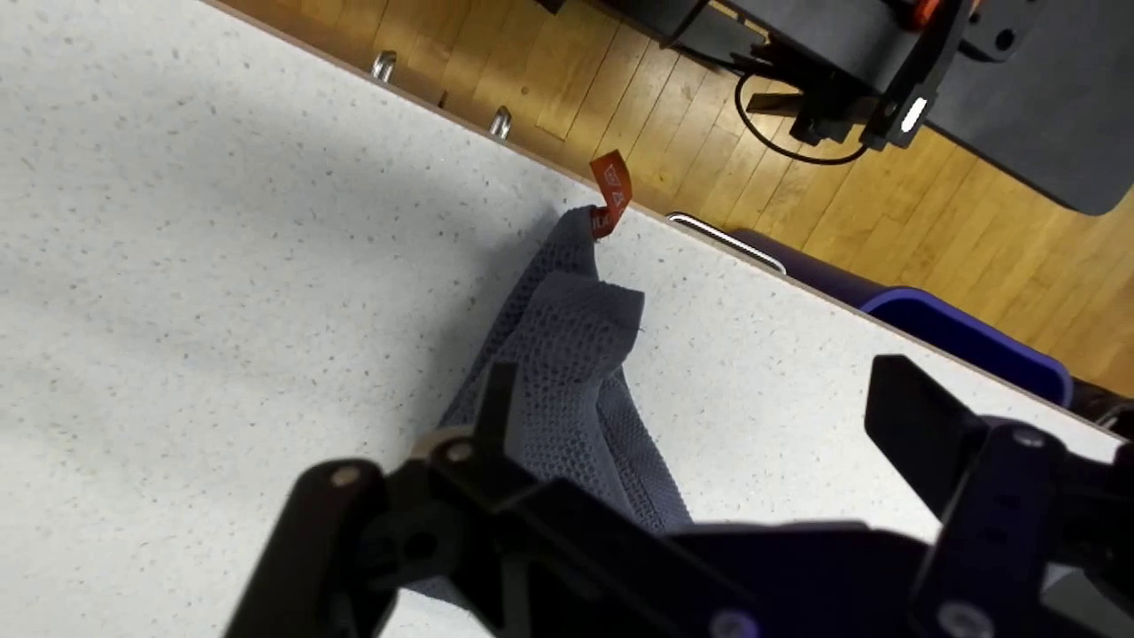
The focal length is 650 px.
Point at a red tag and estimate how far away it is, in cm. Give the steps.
Location: (610, 187)
Edge pixels: (610, 152), (611, 232)
Span in pixels = √((611 − 610)² + (232 − 152)²) = 80 px
Real span ≈ 3.3 cm
Depth = focal length × real span ÷ span in pixels = 650 × 3.3 ÷ 80 = 26.8 cm
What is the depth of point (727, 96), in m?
1.157
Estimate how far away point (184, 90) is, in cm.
26.8
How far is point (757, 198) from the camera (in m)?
1.238
